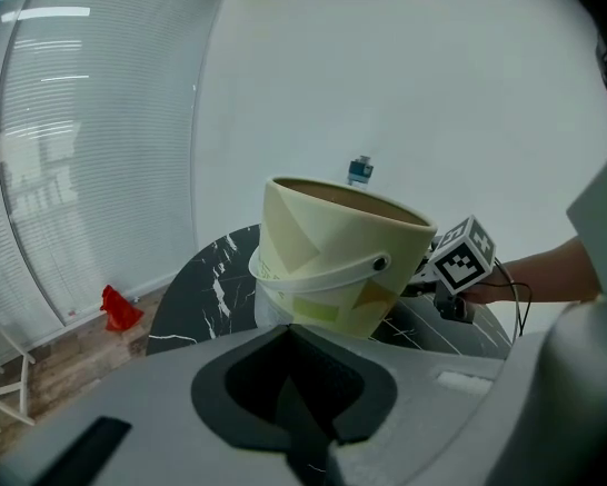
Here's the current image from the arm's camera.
Can you tell if the surface at (186, 172) is closer to the camera than the surface at (349, 160)?
1: No
2: Yes
1
How far into the scene is the surface at (197, 195), counting from the camera?
1: 38.8 inches
2: 66.8 inches
3: 115.1 inches
1
Give me the depth of the surface at (341, 88).
1: 5.5 inches
2: 49.5 inches
3: 23.7 inches
4: 11.4 inches
3
whether the surface at (269, 277) is farther from the viewer than the surface at (402, 103)
1: Yes
2: No
2
Taking depth into account, what's the distance between the surface at (197, 195) and the surface at (178, 139)?
1: 30.4 inches
2: 15.0 inches
2
How much distance lies between the surface at (349, 160) and the surface at (269, 277), point to point?
1: 29.4 inches
2: 15.4 inches
1
What distance separates the surface at (178, 139) from the camera?
1: 54.6 inches
2: 29.0 inches
2
